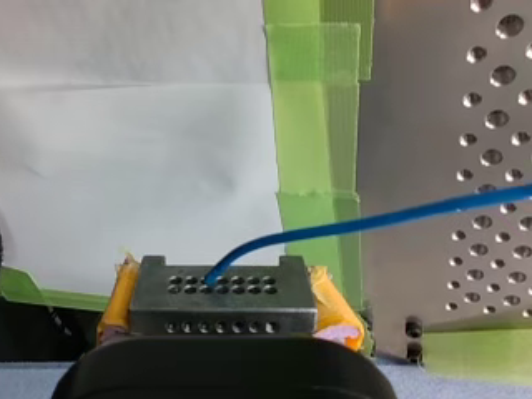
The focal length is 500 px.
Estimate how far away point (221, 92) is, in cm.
24.5
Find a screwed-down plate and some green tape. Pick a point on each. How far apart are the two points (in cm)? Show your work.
Screwed-down plate: pixel (461, 97), depth ≈ 21.0 cm
Green tape: pixel (313, 50), depth ≈ 21.5 cm
Difference across the image ≈ 6.4 cm
Depth difference = 21.5 - 21.0 = 0.5 cm
Total distance = √(difference across the image² + depth difference²) = √(6.4² + 0.5²) = 6.4 cm
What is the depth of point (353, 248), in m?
0.292
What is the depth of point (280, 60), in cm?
22.3
